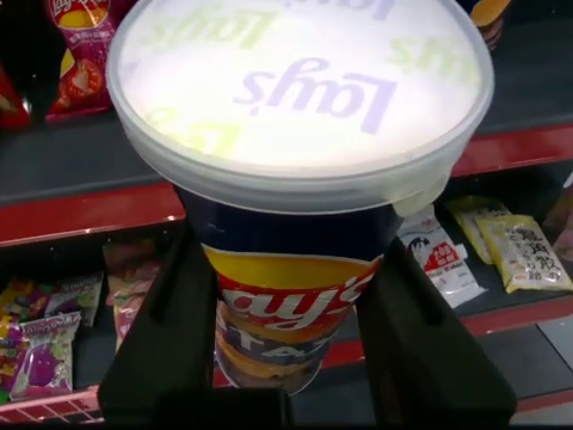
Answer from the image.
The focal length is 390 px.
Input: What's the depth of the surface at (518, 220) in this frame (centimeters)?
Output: 88.3cm
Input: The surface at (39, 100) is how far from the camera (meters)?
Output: 0.505m
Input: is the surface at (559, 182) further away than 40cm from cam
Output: yes
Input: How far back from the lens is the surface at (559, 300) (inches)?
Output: 31.0in
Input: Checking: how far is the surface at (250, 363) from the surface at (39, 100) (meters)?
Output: 0.551m
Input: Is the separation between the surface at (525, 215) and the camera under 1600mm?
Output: yes
